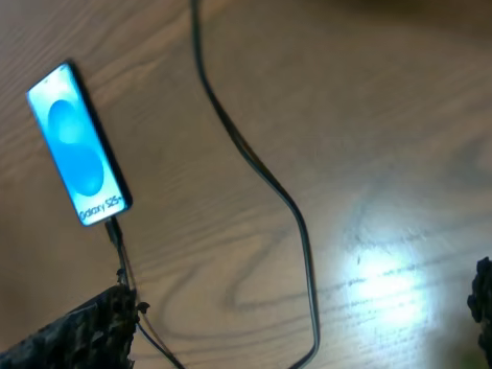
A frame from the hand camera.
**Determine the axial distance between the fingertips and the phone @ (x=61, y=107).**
about 26.4 cm

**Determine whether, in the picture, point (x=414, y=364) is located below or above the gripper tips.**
below

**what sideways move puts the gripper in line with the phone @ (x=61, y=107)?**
23.2 cm to the left

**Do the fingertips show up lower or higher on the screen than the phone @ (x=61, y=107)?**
lower

